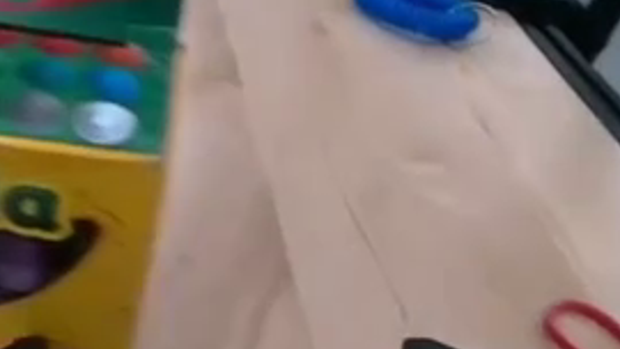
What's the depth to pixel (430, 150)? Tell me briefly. Pixel (430, 150) lies at roughly 28 centimeters from the camera.
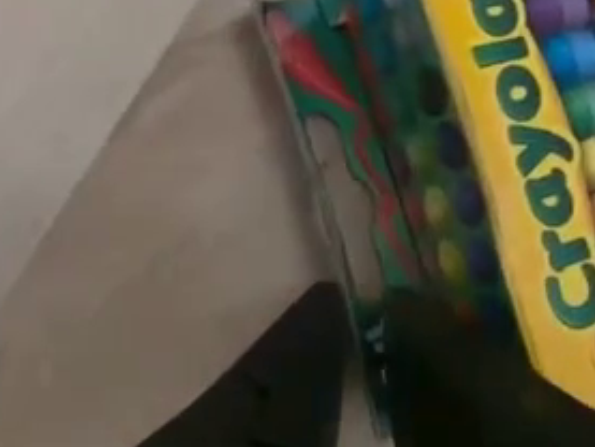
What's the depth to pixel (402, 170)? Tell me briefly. Pixel (402, 170) lies at roughly 10 centimeters from the camera.
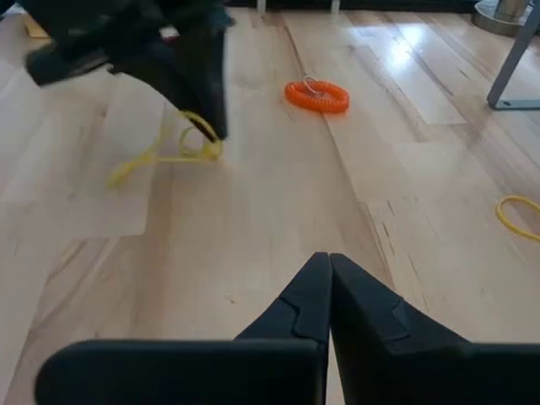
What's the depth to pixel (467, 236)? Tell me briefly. Pixel (467, 236) lies at roughly 23 centimeters from the camera.
